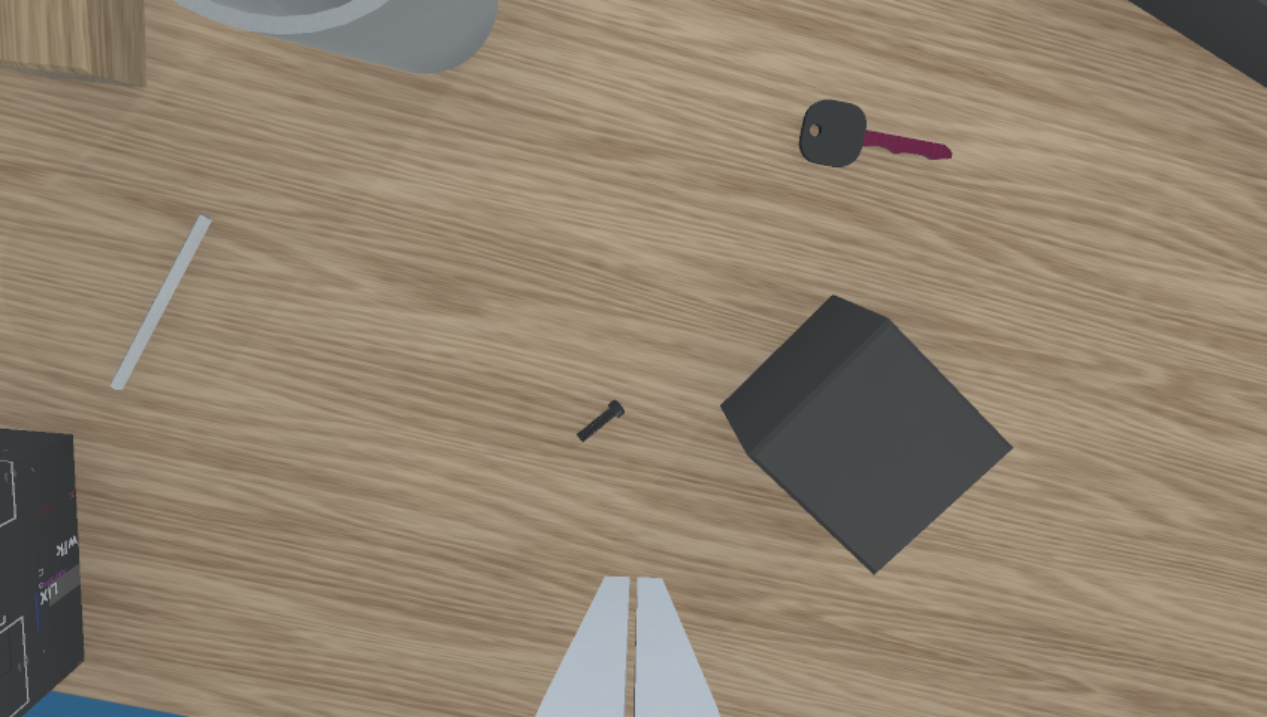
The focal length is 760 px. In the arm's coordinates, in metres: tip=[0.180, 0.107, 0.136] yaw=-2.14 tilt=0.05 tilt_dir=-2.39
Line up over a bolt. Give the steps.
Bolt: at (601, 420)
Spot straight below the gripper: (615, 363)
Error right in the image: about -0.004 m
Error up in the image: about -0.019 m
Image right, in the arm's axes = (cos(yaw), sin(yaw)) = (cos(-2.14), sin(-2.14)) = (-0.539, -0.842)
Image up, in the arm's axes = (-sin(yaw), cos(yaw)) = (0.842, -0.539)
Move = error right * image right + error up * image up = -0.004 * (-0.539, -0.842) + (-0.019) * (0.842, -0.539) = (-0.014, 0.014) m
Goal = tip + move = (0.180, 0.107) + (-0.014, 0.014) = (0.166, 0.121) m
Length of the move = sqrt((-0.014)^2 + 0.014^2) = 0.01980 m
Lined up before moving (within 0.02 m)? 0.01980 < 0.02, so yes
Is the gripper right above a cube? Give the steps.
Cube: at (862, 430)
Spot straight below the gripper: (615, 363)
Error right in the image: about 0.070 m
Error up in the image: about -0.006 m
Image right, in the arm's axes = (cos(yaw), sin(yaw)) = (cos(-2.14), sin(-2.14)) = (-0.539, -0.842)
Image up, in the arm's axes = (-sin(yaw), cos(yaw)) = (0.842, -0.539)
Move = error right * image right + error up * image up = 0.070 * (-0.539, -0.842) + (-0.006) * (0.842, -0.539) = (-0.043, -0.056) m
Goal = tip + move = (0.180, 0.107) + (-0.043, -0.056) = (0.137, 0.051) m
Length of the move = sqrt((-0.043)^2 + (-0.056)^2) = 0.071 m
Lined up (within 0.02 m)? 0.071 >= 0.02, so no
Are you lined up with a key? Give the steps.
Key: at (853, 135)
Spot straight below the gripper: (615, 363)
Error right in the image: about 0.077 m
Error up in the image: about 0.079 m
Image right, in the arm's axes = (cos(yaw), sin(yaw)) = (cos(-2.14), sin(-2.14)) = (-0.539, -0.842)
Image up, in the arm's axes = (-sin(yaw), cos(yaw)) = (0.842, -0.539)
Move = error right * image right + error up * image up = 0.077 * (-0.539, -0.842) + 0.079 * (0.842, -0.539) = (0.025, -0.107) m
Goal = tip + move = (0.180, 0.107) + (0.025, -0.107) = (0.205, 0.000) m
Length of the move = sqrt(0.025^2 + (-0.107)^2) = 0.110 m
Lined up (within 0.02 m)? 0.110 >= 0.02, so no
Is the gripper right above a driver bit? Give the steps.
Driver bit: at (160, 300)
Spot straight below the gripper: (615, 363)
Error right in the image: about -0.151 m
Error up in the image: about 0.020 m
Image right, in the arm's axes = (cos(yaw), sin(yaw)) = (cos(-2.14), sin(-2.14)) = (-0.539, -0.842)
Image up, in the arm's axes = (-sin(yaw), cos(yaw)) = (0.842, -0.539)
Move = error right * image right + error up * image up = -0.151 * (-0.539, -0.842) + 0.020 * (0.842, -0.539) = (0.098, 0.116) m
Goal = tip + move = (0.180, 0.107) + (0.098, 0.116) = (0.278, 0.223) m
Length of the move = sqrt(0.098^2 + 0.116^2) = 0.152 m
Lined up (within 0.02 m)? 0.152 >= 0.02, so no
